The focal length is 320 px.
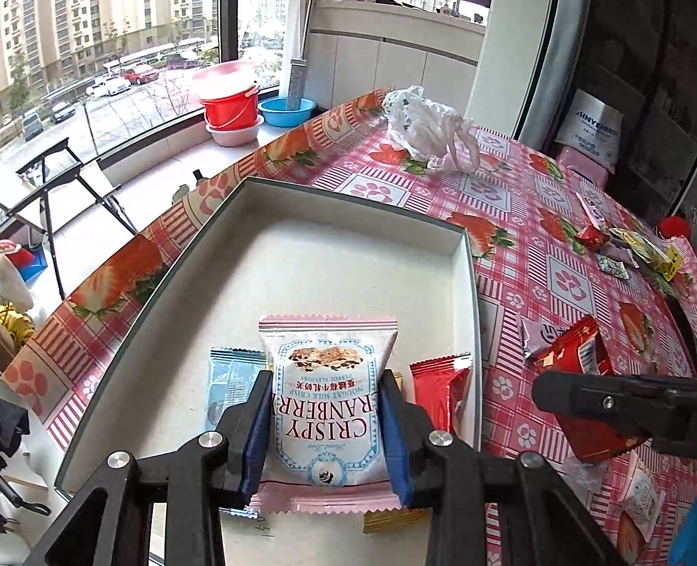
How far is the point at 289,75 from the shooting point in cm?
166.2

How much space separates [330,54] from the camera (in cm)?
156.6

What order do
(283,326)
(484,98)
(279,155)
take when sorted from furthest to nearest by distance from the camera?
(484,98) → (279,155) → (283,326)

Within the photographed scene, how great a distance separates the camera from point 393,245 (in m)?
0.278

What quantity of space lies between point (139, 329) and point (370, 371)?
0.467 ft

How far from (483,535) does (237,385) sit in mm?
146

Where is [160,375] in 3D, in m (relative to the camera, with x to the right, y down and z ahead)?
(-0.119, 0.058, 0.168)

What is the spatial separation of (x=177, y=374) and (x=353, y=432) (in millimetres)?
133

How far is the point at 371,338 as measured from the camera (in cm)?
11.9

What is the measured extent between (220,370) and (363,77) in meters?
1.912

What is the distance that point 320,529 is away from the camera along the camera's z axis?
0.125 metres

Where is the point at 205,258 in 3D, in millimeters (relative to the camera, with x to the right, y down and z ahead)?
(-110, -20, 226)

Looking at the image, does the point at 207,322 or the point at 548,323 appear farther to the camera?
the point at 548,323

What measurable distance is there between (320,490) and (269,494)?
1.7 cm

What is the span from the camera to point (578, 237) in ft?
1.157

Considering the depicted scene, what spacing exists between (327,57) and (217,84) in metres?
0.759

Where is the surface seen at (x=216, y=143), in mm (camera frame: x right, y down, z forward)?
(-721, -797, 1534)

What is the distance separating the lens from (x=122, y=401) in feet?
0.464

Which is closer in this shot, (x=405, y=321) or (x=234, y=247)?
(x=405, y=321)

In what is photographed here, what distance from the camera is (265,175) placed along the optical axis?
1.041 feet

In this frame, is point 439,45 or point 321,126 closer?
point 321,126

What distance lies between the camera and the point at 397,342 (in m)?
0.212

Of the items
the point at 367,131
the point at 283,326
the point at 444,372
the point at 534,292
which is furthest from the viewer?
the point at 367,131
